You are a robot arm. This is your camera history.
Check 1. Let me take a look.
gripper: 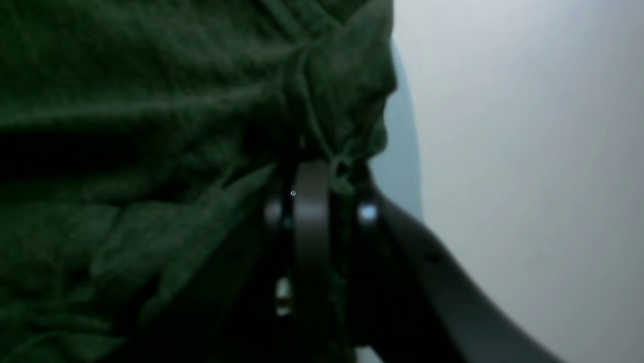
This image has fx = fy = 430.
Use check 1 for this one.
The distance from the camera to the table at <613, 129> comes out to 12.8 cm.
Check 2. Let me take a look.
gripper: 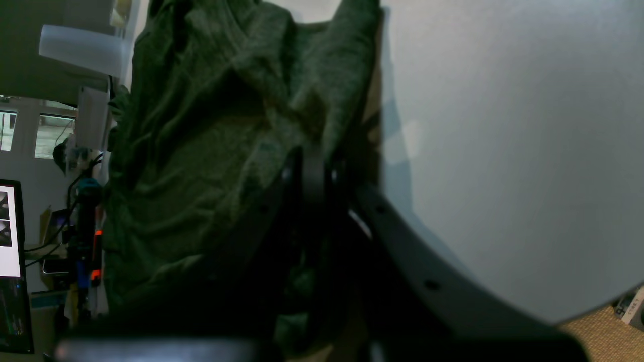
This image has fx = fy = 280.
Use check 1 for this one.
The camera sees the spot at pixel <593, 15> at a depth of 13.2 cm.
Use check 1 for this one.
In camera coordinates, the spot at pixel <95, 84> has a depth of 11.6 cm.
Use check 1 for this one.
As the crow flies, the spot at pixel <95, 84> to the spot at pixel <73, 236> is 4.0 cm.
